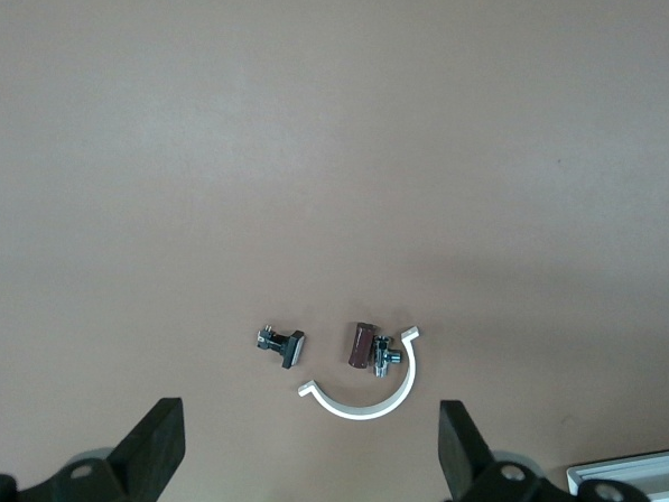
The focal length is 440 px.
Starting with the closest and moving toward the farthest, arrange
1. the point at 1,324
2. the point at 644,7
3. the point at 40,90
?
the point at 644,7, the point at 40,90, the point at 1,324

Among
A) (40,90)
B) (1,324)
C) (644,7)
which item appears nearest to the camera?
(644,7)

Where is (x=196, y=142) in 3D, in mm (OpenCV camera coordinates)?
(-193, -152, 613)

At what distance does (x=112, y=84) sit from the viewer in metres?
0.607

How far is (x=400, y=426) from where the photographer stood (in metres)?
0.659

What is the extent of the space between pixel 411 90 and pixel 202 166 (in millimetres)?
309

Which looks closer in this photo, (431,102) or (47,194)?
(431,102)

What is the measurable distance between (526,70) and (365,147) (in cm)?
23.5

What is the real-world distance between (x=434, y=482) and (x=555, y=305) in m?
0.332

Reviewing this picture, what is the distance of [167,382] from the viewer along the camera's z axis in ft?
2.193

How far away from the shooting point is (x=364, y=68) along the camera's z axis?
0.588 metres

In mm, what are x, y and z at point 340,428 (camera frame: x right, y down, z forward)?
(9, 275, 664)

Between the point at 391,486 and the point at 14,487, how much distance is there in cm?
67.7

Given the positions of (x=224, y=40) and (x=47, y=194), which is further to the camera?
(x=47, y=194)

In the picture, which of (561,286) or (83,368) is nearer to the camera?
(561,286)

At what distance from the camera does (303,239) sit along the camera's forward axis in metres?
0.625

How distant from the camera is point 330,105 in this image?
0.597 meters

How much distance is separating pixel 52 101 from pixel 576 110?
725 millimetres

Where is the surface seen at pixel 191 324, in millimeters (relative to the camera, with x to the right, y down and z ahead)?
(-216, 111, 653)

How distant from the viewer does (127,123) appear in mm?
614

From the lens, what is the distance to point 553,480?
2.168ft

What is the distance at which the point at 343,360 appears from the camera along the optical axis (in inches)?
25.54

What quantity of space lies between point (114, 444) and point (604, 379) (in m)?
0.766
